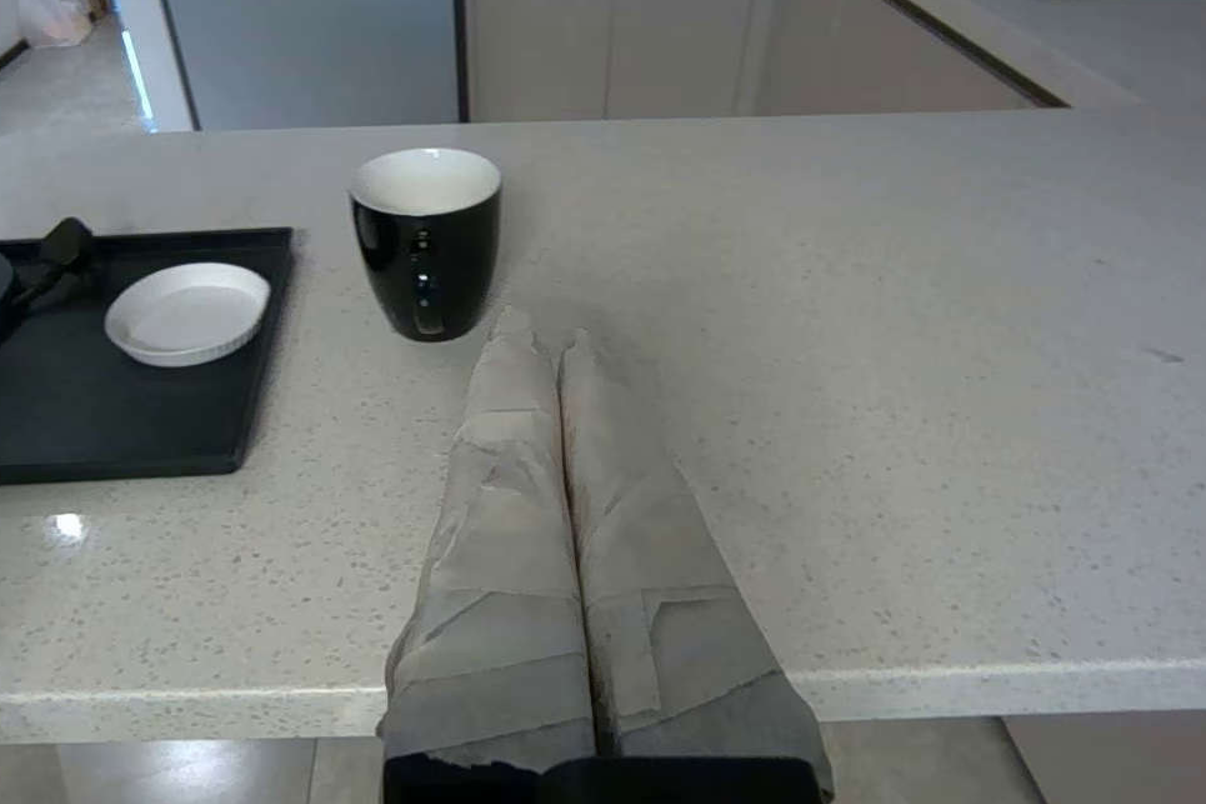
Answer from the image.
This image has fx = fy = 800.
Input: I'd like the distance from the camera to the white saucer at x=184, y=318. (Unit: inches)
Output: Roughly 20.1in.
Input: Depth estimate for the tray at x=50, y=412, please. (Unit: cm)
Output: Around 45.2cm.
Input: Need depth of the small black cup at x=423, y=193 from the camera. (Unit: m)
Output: Somewhere near 0.506m.
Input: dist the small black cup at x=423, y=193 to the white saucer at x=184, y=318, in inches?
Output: Approximately 6.8in.
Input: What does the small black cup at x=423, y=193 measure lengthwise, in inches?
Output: Around 4.9in, longest side.
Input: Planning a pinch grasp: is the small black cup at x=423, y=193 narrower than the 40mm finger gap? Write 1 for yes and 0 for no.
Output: 0
